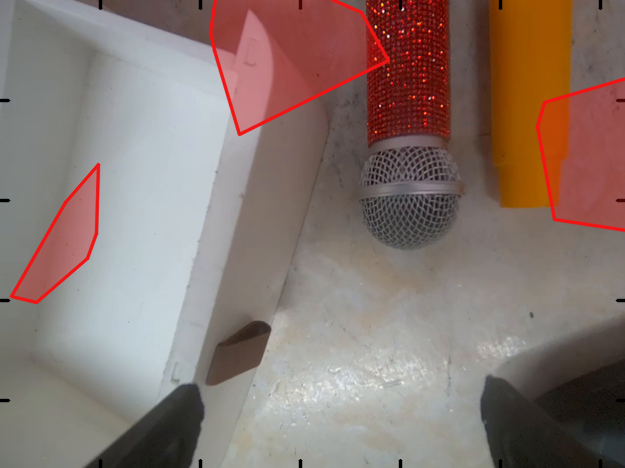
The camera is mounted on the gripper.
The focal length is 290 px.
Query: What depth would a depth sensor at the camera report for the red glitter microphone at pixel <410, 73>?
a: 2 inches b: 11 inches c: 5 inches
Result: c
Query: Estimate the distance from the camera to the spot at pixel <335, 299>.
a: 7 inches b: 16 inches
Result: a
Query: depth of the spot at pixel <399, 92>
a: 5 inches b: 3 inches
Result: a
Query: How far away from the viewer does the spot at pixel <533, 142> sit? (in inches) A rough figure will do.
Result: 5 inches
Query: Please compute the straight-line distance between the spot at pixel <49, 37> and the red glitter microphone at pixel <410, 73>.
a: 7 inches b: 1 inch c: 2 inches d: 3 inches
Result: a
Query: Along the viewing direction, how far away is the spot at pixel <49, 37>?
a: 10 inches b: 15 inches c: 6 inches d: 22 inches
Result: c
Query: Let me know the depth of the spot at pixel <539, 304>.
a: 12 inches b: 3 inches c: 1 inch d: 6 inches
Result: d
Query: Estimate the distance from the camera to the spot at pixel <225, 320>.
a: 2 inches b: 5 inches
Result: b
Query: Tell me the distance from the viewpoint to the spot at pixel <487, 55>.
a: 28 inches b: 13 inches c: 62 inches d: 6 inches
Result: d
